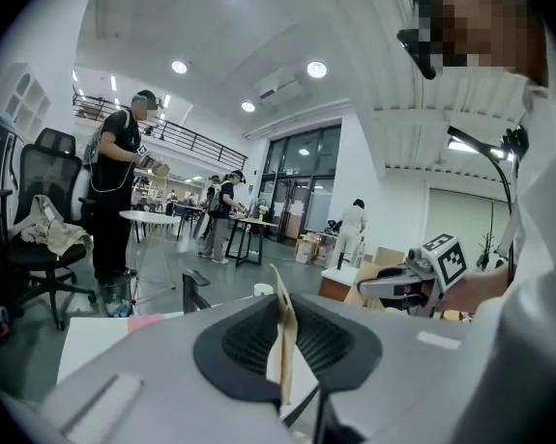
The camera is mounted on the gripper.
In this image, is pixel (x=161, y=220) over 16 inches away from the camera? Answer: yes
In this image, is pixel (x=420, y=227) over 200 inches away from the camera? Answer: no
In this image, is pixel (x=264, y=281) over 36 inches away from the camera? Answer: yes
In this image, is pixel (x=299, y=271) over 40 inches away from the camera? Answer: yes
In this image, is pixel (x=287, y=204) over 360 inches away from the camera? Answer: no
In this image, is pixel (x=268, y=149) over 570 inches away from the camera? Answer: no
